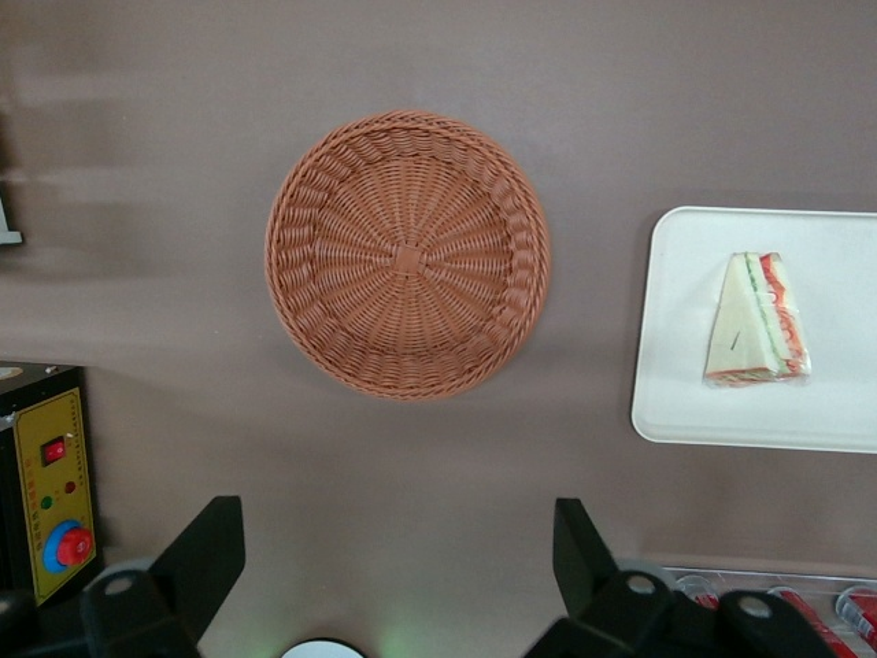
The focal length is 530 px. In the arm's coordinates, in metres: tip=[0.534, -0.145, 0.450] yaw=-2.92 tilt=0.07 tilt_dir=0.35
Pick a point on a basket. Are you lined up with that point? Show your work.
Basket: at (407, 255)
Going straight down, the gripper lands at: (456, 314)
Error right in the image ~ -0.052 m
Error up in the image ~ 0.065 m
Image right, in the arm's axes = (cos(yaw), sin(yaw)) = (cos(-2.92), sin(-2.92)) = (-0.976, -0.220)
Image up, in the arm's axes = (-sin(yaw), cos(yaw)) = (0.220, -0.976)
Move = error right * image right + error up * image up = -0.052 * (-0.976, -0.220) + 0.065 * (0.220, -0.976) = (0.065, -0.052) m
Target = tip + move = (0.534, -0.145) + (0.065, -0.052) = (0.599, -0.197) m
Length of the move = sqrt(0.065**2 + (-0.052)**2) = 0.083 m
Lined up (within 0.02 m)? 0.083 >= 0.02, so no
